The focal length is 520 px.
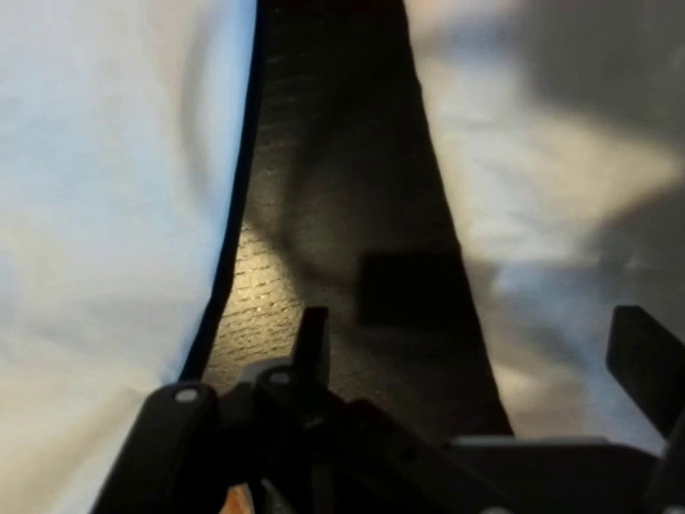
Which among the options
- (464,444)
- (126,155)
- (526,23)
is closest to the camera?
(464,444)

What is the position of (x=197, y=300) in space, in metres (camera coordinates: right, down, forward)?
(-0.054, 0.016, 0.199)

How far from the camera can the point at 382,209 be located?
0.199 metres

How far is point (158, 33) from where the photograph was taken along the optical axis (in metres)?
0.190

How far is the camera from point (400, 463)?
82 mm

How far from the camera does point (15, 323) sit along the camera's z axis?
0.200m

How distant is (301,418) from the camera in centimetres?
9.8

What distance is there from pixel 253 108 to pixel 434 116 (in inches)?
2.66

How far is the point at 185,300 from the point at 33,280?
5.5cm

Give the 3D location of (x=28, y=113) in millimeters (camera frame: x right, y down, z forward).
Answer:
(-112, -51, 195)

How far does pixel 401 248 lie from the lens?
7.84 inches

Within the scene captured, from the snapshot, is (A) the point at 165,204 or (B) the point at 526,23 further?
(A) the point at 165,204

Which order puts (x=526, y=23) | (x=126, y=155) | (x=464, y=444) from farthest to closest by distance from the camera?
(x=126, y=155)
(x=526, y=23)
(x=464, y=444)

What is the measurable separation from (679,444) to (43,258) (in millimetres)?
202

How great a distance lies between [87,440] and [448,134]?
177 millimetres

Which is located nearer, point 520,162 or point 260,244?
point 520,162

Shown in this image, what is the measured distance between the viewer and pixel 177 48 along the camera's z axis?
0.622ft

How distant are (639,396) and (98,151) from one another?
19.3 centimetres

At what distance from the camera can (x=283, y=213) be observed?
8.07 inches

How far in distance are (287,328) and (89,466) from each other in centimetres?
9.1

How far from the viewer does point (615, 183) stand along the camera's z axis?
17.7 cm

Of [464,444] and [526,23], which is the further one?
[526,23]

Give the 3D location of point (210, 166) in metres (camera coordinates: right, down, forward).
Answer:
(-0.048, -0.033, 0.195)
